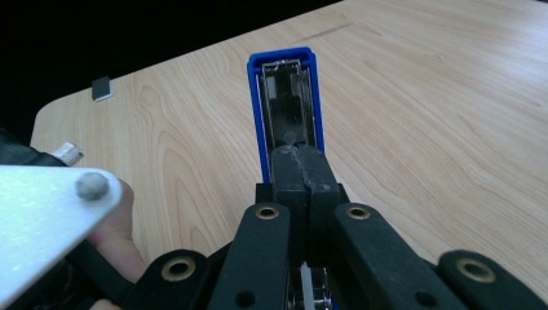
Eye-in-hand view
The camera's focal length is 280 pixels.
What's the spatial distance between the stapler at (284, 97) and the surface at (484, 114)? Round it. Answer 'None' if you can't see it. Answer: Approx. 20 centimetres.
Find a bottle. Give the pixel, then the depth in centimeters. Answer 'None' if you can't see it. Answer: None
